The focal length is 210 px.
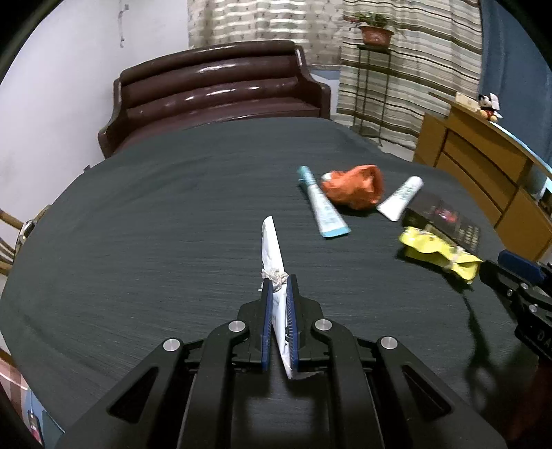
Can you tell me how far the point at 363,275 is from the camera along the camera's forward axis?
0.145 m

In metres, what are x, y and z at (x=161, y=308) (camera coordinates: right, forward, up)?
(-0.084, 0.127, -0.054)

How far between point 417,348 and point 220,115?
165.5 cm

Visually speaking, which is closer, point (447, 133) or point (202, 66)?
point (447, 133)

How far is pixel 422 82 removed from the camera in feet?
3.736

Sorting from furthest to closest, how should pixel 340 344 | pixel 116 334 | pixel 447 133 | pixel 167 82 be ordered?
1. pixel 167 82
2. pixel 447 133
3. pixel 116 334
4. pixel 340 344

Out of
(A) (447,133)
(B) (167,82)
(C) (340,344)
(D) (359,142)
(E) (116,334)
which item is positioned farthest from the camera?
(B) (167,82)

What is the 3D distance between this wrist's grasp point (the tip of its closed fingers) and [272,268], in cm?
1.3

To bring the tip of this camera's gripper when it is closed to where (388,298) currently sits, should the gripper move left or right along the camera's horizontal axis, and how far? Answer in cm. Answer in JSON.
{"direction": "right", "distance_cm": 7.7}

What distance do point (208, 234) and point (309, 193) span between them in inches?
3.99

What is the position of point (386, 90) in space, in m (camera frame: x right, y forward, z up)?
(0.932, 1.360, 1.242)

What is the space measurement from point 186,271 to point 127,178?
0.762 feet

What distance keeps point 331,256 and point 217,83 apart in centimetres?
199.0

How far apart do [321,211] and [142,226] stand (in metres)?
0.179

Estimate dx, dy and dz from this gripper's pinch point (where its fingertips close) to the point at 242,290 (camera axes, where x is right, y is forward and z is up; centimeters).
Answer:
(-2.6, 0.9, -0.5)

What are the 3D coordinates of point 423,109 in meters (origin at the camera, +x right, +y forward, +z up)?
(1.266, 1.302, 1.083)

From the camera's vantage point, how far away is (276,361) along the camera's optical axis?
10.4 centimetres

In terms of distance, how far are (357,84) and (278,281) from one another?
209.0cm

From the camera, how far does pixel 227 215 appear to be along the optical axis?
0.193m

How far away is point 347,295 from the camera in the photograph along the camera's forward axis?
0.135m

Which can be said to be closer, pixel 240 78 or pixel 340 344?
pixel 340 344

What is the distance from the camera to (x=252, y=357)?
0.064 m

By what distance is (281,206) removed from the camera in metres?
0.200

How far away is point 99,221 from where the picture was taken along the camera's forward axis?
0.639 ft

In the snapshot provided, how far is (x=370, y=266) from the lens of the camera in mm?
151

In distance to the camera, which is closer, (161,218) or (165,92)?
(161,218)

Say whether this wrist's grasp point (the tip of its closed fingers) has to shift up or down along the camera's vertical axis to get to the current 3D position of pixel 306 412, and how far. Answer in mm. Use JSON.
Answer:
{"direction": "down", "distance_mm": 62}
